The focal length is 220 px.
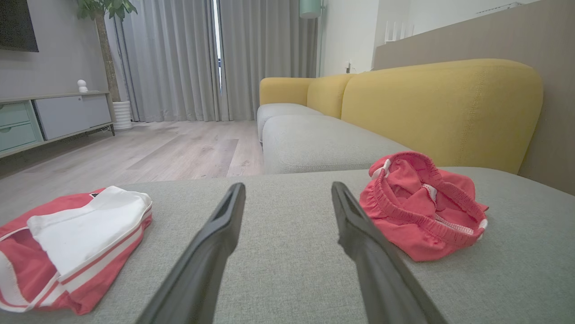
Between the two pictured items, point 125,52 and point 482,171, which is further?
point 125,52

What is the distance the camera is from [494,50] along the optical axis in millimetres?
887

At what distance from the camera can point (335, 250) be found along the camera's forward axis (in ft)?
0.86

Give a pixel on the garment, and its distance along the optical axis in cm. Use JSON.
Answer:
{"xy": [422, 211], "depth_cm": 27.9}

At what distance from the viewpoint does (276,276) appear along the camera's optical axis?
0.23 meters

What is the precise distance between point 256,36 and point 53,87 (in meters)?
2.50

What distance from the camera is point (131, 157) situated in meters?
1.79

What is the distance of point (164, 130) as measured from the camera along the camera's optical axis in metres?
2.82

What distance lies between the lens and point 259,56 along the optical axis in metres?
3.44

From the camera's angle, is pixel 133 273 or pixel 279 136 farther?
pixel 279 136

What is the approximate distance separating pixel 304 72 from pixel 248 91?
955mm

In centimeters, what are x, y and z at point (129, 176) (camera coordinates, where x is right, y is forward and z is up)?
(-103.1, 141.4, -9.7)

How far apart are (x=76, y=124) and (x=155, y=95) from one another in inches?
63.92

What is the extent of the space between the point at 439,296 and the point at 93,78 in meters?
3.67

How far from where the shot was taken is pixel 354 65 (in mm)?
2199

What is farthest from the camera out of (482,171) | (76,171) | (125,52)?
(125,52)

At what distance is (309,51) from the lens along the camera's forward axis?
3.52 metres

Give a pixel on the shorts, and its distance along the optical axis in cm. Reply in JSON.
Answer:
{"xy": [79, 234], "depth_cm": 23.5}

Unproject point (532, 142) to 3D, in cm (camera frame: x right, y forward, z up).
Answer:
(86.4, 73.9, 7.0)
